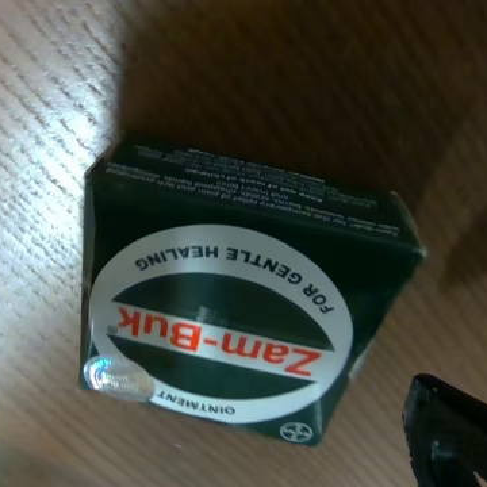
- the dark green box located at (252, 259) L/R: right
